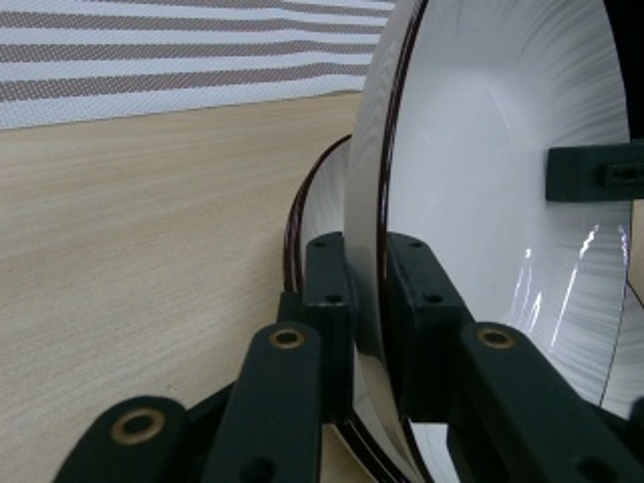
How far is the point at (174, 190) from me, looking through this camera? The point at (174, 190) sits about 7.2 inches away.
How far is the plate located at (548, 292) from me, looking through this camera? The plate located at (548, 292) sits about 7.2 inches away.
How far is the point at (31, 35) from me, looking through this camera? The point at (31, 35) sits about 7.8 inches away.
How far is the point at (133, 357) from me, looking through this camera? The point at (133, 357) sits about 5.6 inches away.
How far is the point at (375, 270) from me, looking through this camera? The point at (375, 270) sits about 3.3 inches away.
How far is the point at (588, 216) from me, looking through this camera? The point at (588, 216) sits about 7.7 inches away.
